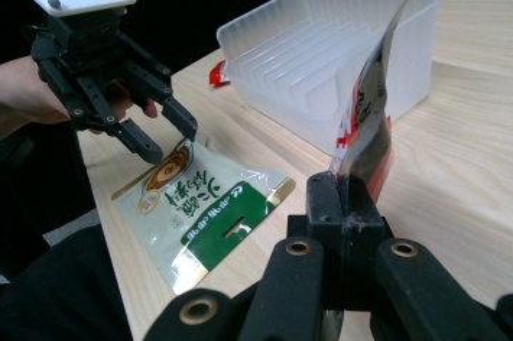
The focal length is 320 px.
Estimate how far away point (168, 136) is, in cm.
42.0
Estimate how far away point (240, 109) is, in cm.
41.6
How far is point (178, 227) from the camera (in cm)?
27.5
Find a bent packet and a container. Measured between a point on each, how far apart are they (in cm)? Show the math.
Bent packet: pixel (194, 205), depth ≈ 28.8 cm
Container: pixel (298, 44), depth ≈ 40.5 cm
Difference in the image plane ≈ 21.8 cm
Depth difference = 40.5 − 28.8 = 11.7 cm
Total distance = √(difference in the image plane² + depth difference²) = √(21.8² + 11.7²) = 24.7 cm
